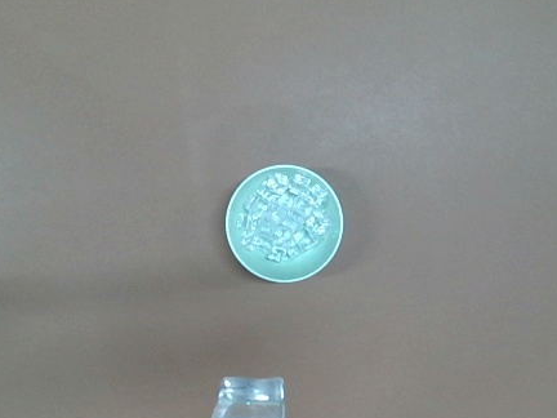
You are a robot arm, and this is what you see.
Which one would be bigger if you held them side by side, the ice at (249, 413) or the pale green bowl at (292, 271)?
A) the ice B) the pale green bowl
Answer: B) the pale green bowl
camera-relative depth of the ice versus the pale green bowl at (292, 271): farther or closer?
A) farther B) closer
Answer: B) closer
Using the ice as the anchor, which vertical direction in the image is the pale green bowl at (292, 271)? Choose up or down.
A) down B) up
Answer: B) up
